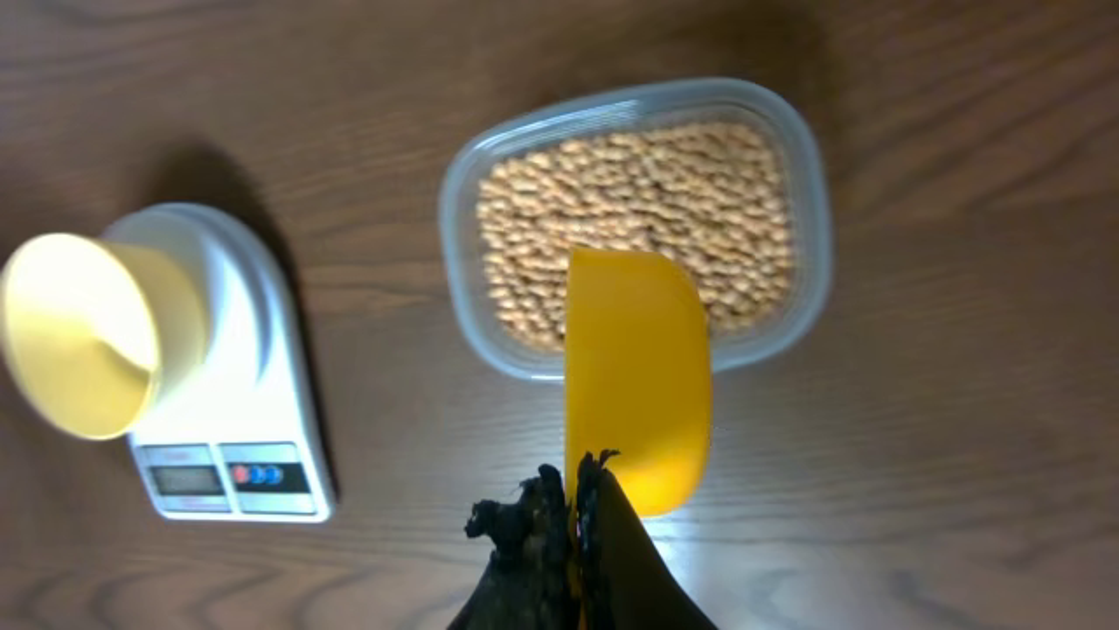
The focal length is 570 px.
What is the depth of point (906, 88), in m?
0.264
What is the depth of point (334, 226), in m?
0.357
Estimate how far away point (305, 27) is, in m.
0.341
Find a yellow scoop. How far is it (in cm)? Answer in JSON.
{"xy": [635, 357], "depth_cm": 11.5}
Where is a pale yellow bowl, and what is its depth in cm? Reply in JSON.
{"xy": [102, 315], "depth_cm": 36.0}
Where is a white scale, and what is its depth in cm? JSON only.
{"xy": [228, 447], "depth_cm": 38.3}
